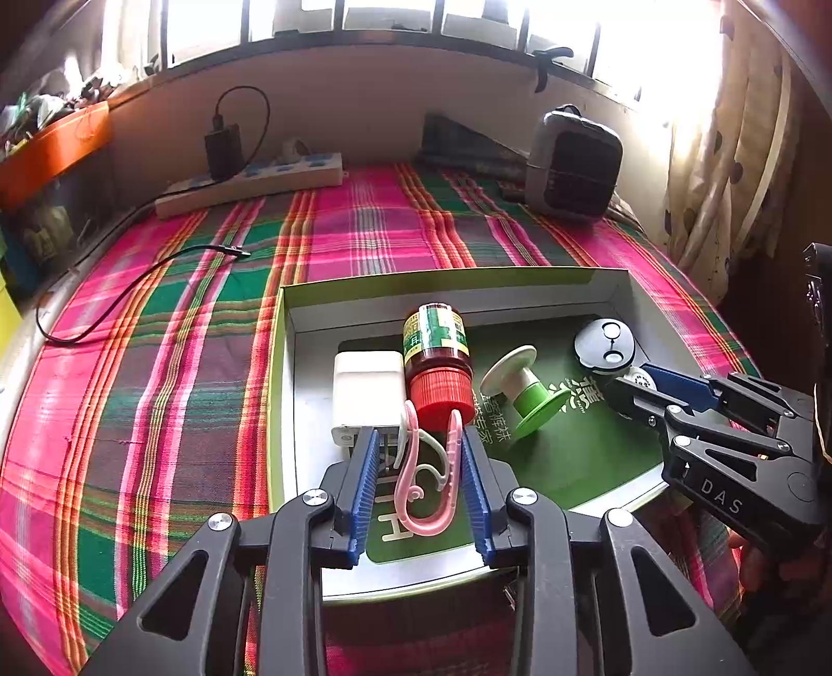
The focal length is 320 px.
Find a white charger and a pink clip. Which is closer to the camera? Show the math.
White charger: at (368, 381), depth ≈ 13.9 cm
Pink clip: at (429, 527), depth ≈ 10.7 cm
Compare the depths: 10.7 < 13.9
Closer: pink clip
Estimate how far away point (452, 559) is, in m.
0.109
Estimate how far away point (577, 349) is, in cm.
18.2
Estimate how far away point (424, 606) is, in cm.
9.7
